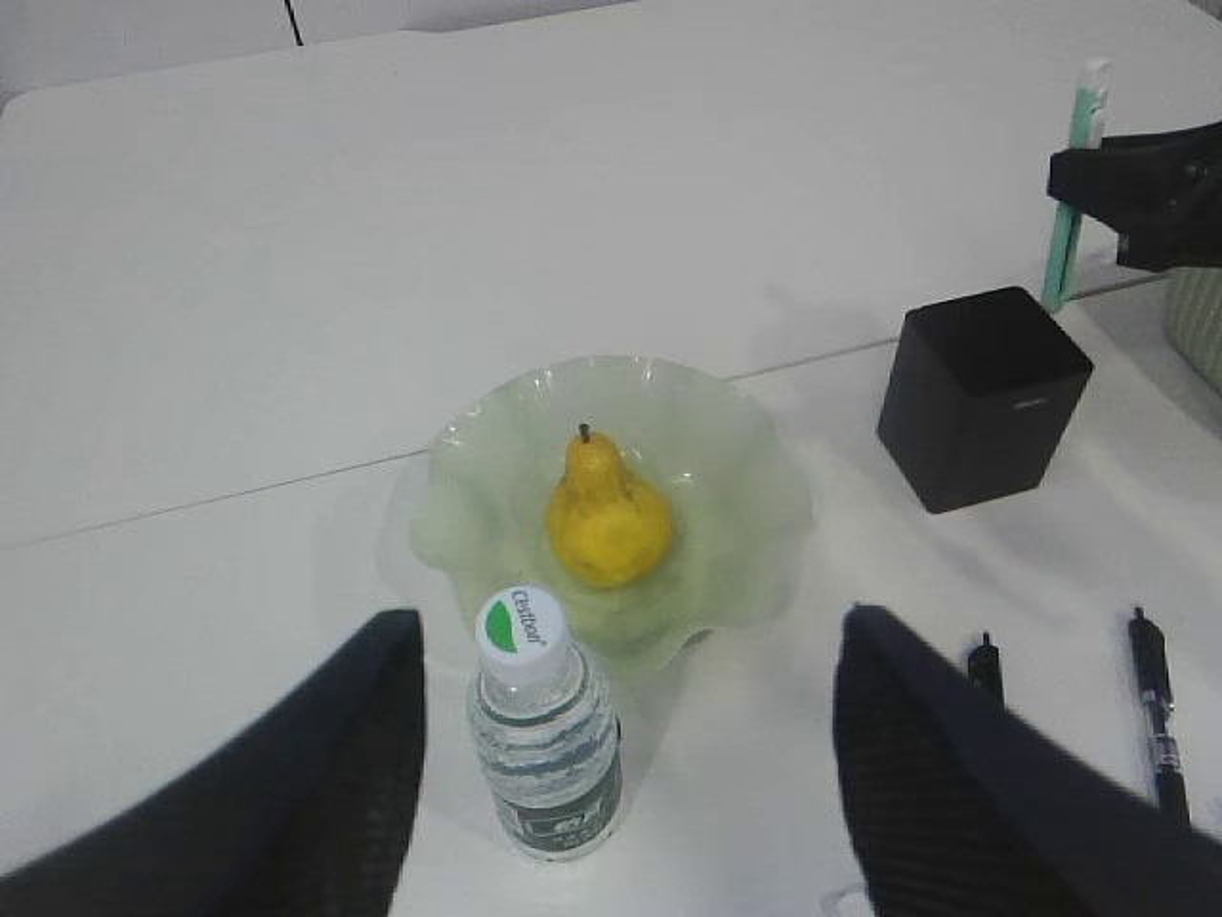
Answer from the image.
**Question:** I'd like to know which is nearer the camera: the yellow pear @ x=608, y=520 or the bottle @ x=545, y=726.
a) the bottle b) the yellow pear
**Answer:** a

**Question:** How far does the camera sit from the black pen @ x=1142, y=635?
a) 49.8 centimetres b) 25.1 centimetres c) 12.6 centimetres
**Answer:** a

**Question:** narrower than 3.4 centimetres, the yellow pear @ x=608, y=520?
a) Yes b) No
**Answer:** b

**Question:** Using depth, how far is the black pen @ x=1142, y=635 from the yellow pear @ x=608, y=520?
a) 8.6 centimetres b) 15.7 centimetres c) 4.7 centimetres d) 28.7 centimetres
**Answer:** d

